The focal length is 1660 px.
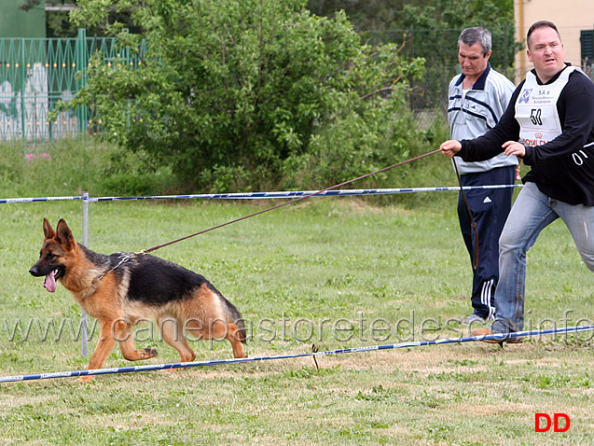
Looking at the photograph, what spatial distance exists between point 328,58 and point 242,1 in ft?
6.25

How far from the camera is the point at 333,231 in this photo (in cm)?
2475

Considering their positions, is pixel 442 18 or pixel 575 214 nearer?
pixel 575 214

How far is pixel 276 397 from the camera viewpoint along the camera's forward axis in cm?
944

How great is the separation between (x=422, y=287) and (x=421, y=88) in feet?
58.4

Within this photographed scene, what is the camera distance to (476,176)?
13.2 m

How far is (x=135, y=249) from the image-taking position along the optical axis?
68.8 ft

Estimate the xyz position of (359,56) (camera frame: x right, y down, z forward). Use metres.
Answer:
(1.12, -2.99, 29.80)

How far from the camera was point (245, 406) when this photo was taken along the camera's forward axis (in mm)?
9094

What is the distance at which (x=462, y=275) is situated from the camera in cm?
1839

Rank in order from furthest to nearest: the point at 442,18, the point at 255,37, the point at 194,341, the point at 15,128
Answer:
the point at 442,18 → the point at 15,128 → the point at 255,37 → the point at 194,341

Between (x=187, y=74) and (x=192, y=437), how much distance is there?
2153cm

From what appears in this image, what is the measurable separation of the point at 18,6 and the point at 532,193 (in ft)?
113

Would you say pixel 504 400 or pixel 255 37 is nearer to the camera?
pixel 504 400

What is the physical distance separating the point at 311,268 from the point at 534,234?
7.99 metres

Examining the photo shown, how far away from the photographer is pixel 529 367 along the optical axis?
35.3 feet

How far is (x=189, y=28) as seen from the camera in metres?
29.0

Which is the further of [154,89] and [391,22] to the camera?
[391,22]

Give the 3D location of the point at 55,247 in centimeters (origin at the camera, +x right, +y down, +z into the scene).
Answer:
(-152, 16, 1039)

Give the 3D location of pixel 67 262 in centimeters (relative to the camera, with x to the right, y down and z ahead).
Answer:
(-144, 25, 1038)

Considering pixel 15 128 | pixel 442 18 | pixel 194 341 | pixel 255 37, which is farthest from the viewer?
pixel 442 18

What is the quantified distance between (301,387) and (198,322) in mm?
1109

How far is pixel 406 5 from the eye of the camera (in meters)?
57.7
